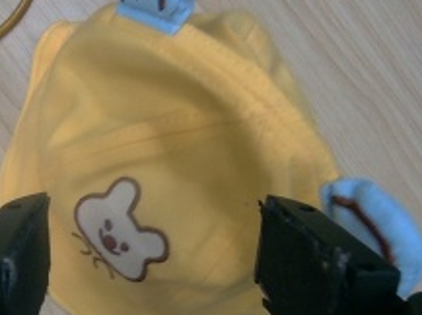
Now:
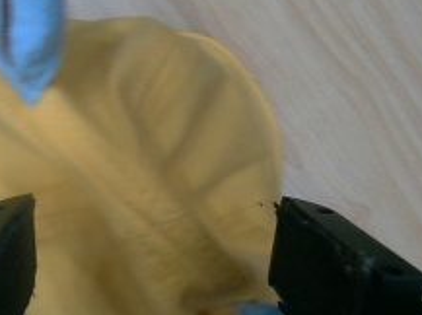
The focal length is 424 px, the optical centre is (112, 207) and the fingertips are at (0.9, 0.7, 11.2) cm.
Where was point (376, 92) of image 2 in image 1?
[384, 109]
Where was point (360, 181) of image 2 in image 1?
[377, 181]
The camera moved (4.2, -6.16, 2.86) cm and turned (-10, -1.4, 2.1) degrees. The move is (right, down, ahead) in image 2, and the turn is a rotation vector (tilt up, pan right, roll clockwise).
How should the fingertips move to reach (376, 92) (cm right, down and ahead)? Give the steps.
Same point in image 1: (384, 109)
Lens distortion: small
With the camera's turn undone = (384, 109) rotated by (10, 1.4, -2.1) degrees = (411, 13)
Disparity in y = 13 - 92 = -79 px
Pixels from centre = 13 - 207 = -194 px
Depth = (focal length × move down - pixels from centre × move ahead) / disparity = (424 × (-6.16) - (-194) × 2.86) / (-79) = (-2611.84 - (-554.84)) / (-79) = -2057 / (-79) = 26.0 cm
Right of the camera ≈ 16.3 cm
Down from the camera ≈ -7.2 cm
From the fingertips = (right, down, depth) - fingertips = (16.3, -7.2, 26.0) - (0.9, 0.7, 11.2) = (15.4, -7.9, 14.8) cm
Is that point where the fingertips would close? no
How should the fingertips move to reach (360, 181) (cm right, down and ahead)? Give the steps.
Same point in image 1: (377, 181)
Lens distortion: small
With the camera's turn undone = (377, 181) rotated by (10, 1.4, -2.1) degrees = (397, 94)
Disparity in y = 94 - 181 = -87 px
Pixels from centre = 94 - 207 = -113 px
Depth = (focal length × move down - pixels from centre × move ahead) / disparity = (424 × (-6.16) - (-113) × 2.86) / (-87) = (-2611.84 - (-323.18)) / (-87) = -2288.66 / (-87) = 26.3 cm
Right of the camera = (x - centre x) × depth / focal length = (360 - 112) × 26.3 / 424 = 15.4 cm
Down from the camera = (y - centre y) × depth / focal length = (181 - 207) × 26.3 / 424 = -1.6 cm
From the fingertips = (right, down, depth) - fingertips = (15.4, -1.6, 26.3) - (0.9, 0.7, 11.2) = (14.5, -2.3, 15.1) cm
Is that point where the fingertips would close? no
